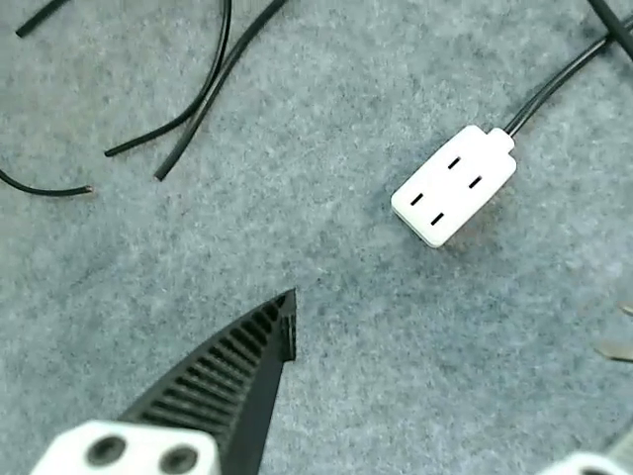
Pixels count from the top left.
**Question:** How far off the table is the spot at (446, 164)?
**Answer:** ~1.9 cm

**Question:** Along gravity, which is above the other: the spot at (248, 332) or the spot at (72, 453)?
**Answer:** the spot at (72, 453)

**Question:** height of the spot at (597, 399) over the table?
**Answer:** ~0.0 cm

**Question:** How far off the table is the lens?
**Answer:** ~21.3 cm

